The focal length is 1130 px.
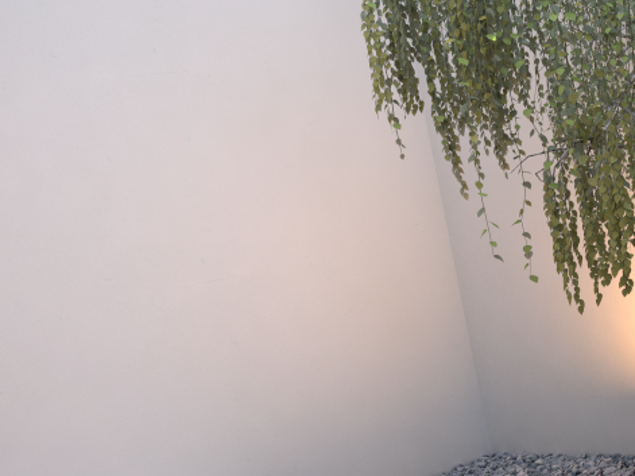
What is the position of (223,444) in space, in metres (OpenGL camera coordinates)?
(-0.38, -0.88, -5.05)

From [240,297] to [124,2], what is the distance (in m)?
1.28

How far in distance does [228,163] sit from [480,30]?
2208 millimetres

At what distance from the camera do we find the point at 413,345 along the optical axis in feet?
18.5

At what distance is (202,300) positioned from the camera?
509 cm

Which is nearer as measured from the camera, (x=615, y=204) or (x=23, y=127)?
(x=615, y=204)

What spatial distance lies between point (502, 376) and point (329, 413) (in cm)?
91

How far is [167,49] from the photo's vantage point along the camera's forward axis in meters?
5.17

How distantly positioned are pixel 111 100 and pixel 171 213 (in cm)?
50

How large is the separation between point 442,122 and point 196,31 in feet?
6.60

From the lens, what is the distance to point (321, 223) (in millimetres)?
5449

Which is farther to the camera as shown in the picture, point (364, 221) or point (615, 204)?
point (364, 221)

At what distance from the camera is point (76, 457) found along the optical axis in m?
4.73

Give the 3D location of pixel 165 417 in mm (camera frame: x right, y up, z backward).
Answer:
(-599, -742, -4932)

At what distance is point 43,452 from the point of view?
4672 millimetres

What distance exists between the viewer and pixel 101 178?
16.2 ft

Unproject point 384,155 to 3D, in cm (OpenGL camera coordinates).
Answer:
(31, 40, -569)

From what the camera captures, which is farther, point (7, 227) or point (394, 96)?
point (394, 96)

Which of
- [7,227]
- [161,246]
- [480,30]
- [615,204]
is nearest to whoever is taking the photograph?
[615,204]

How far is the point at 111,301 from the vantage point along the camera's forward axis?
4.89 metres

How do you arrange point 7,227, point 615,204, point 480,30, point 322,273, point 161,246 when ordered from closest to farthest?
point 615,204, point 480,30, point 7,227, point 161,246, point 322,273

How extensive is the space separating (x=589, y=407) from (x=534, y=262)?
2.44 ft

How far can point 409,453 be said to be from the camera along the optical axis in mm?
5538
